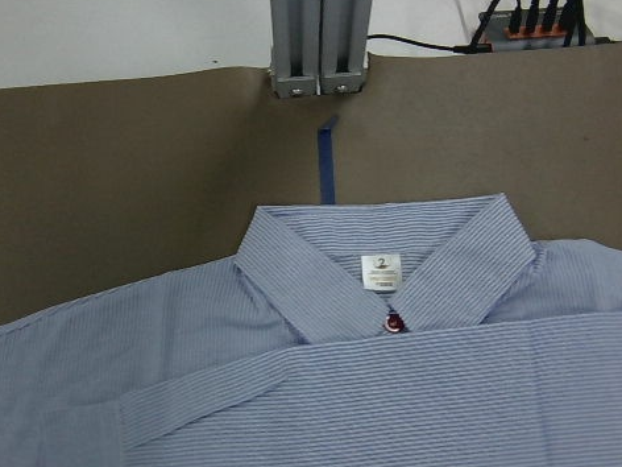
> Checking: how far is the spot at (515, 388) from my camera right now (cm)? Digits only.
37.5
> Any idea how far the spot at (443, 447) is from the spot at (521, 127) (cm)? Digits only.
22.9
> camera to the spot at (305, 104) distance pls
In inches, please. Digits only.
17.5
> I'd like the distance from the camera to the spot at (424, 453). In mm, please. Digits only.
356
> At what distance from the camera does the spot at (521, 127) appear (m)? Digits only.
0.442
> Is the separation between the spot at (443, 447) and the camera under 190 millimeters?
nope
